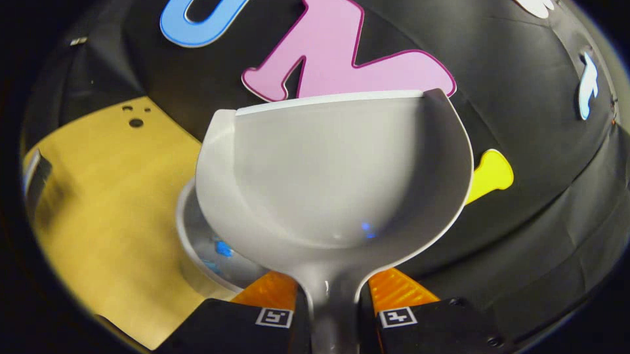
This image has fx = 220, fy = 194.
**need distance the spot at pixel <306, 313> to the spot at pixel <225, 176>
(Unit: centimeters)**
12.6 cm.

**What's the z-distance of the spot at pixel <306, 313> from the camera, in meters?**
0.073 m.

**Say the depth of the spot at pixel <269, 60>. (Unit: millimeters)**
411 mm.

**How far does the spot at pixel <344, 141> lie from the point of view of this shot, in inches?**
6.0 in.

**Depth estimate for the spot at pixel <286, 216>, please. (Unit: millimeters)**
153 mm.

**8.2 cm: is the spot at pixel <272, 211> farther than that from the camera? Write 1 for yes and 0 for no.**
1

